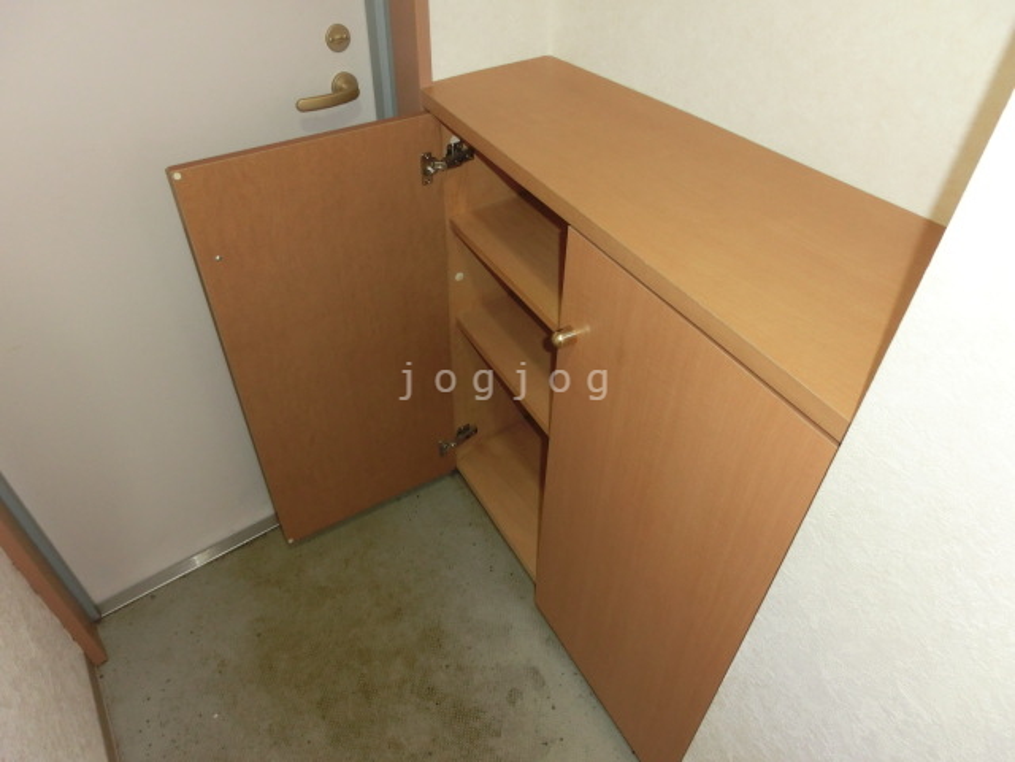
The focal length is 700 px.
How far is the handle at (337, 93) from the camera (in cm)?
120.1
